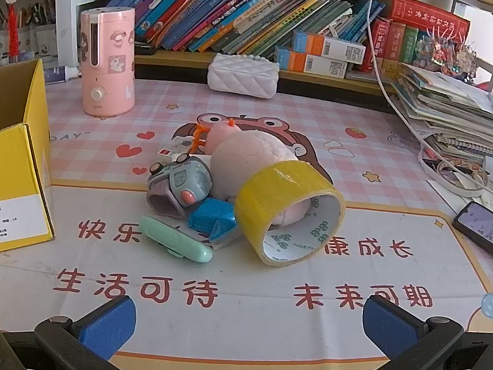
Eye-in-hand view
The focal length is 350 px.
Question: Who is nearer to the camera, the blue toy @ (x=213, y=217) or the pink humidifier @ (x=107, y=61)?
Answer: The blue toy is the nearer one.

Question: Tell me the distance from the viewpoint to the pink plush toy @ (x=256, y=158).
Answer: The depth is 315 mm.

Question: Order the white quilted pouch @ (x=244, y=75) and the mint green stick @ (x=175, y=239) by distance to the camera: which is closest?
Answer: It looks like the mint green stick is nearer.

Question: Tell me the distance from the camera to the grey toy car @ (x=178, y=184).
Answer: Its depth is about 313 mm.

